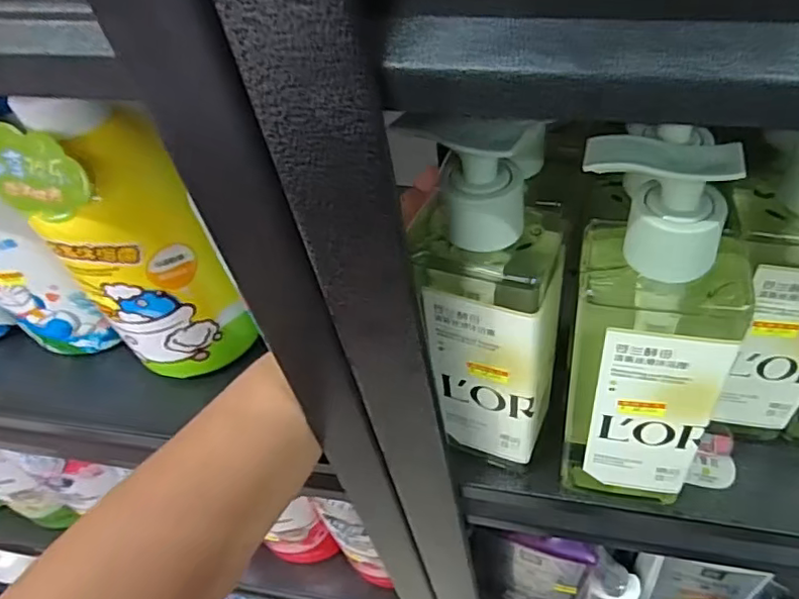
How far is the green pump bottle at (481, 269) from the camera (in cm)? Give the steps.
Edge pixels: (475, 117), (512, 464)
True size ≈ 17.0 cm
Apparent size = √((512 - 475)² + (464 - 117)²) = 349 px
Focal length ≈ 590 px
Distance from the camera = focal length · true size / apparent size = 590 · 17.0 / 349 = 28.7 cm
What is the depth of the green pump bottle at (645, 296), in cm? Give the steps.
Edge pixels: (674, 143), (650, 500)
True size ≈ 16.9 cm
Apparent size = √((674 - 650)² + (500 - 143)²) = 358 px
Distance from the camera = focal length · true size / apparent size = 590 · 16.9 / 358 = 27.9 cm
